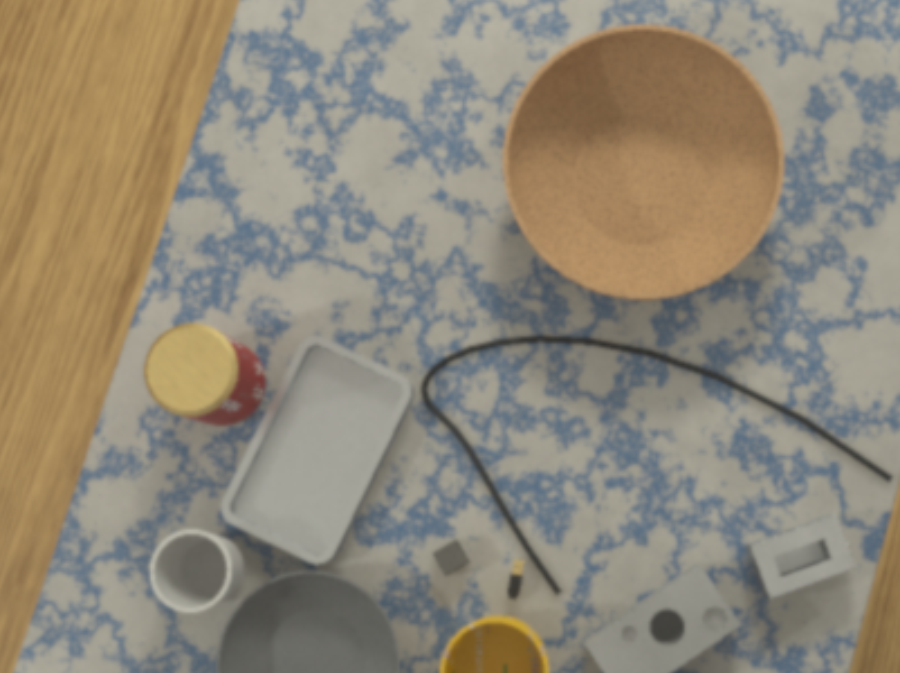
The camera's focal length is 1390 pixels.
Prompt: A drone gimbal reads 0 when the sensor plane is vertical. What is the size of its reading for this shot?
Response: ~81 degrees

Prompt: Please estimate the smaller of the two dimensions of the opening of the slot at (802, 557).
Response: ~17mm

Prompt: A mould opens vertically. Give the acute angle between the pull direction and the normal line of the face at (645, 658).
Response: ~0 degrees

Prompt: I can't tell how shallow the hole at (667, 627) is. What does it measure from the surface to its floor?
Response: ~34mm

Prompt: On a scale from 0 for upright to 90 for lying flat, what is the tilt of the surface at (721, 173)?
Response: ~59 degrees

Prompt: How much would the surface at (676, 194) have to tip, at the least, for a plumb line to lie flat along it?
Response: ~90 degrees

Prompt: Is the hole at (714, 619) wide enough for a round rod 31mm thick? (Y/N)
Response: N

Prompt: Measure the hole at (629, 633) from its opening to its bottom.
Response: ~5mm

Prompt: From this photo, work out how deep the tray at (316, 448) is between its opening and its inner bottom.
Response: ~16mm

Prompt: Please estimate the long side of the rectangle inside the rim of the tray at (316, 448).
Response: ~159mm

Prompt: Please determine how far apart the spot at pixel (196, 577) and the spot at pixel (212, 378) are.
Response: ~193mm

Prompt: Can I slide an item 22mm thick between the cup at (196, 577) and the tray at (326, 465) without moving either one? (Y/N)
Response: N

